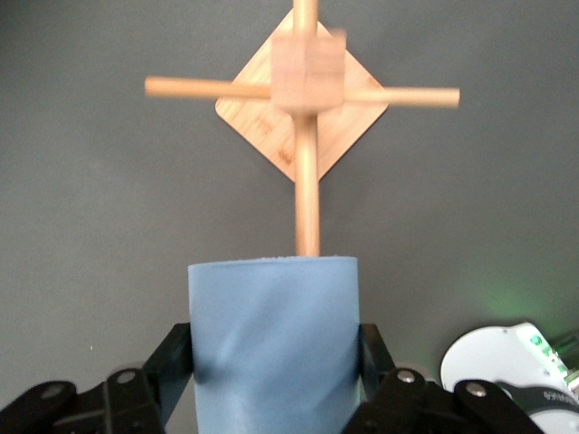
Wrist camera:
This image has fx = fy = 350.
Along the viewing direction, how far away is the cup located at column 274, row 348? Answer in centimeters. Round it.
Depth: 13 cm.
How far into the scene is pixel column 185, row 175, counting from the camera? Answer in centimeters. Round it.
47 cm.
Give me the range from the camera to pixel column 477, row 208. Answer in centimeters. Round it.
Approximately 48 cm.
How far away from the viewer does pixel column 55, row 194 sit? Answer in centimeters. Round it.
Pixel column 55, row 194 sits about 48 cm away.
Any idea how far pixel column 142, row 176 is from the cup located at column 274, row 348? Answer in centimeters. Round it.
Approximately 41 cm.
